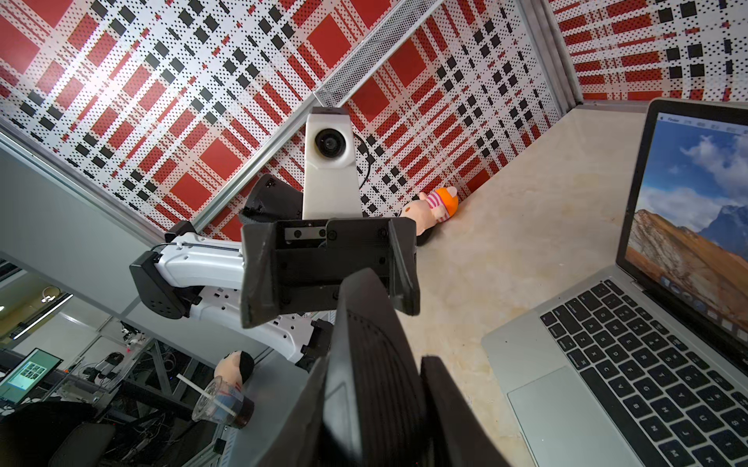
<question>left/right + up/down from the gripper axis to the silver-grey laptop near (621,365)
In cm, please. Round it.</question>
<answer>27cm right and 17cm down.</answer>
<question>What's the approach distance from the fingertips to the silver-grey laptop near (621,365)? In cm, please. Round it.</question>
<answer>About 14cm.</answer>
